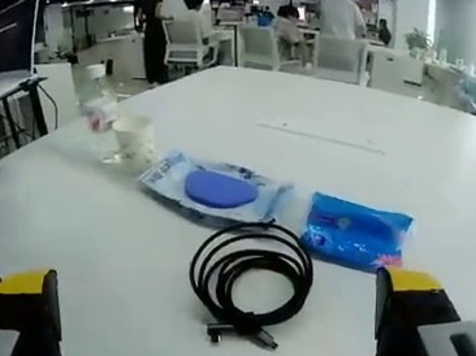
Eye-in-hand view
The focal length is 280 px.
### With a horizontal ruler's zero at the left edge of the photo, which has the larger reading, the paper cup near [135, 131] or the blue tissue packet near [349, 233]?
the blue tissue packet

### If this image were projected onto a thin translucent screen, which side of the blue tissue packet near [349, 233] would the paper cup seem to be on, left or right, to someone standing beside the projector?
left

### Reading the image from its top edge downward, does the blue tissue packet near [349, 233] come after the paper cup?
yes

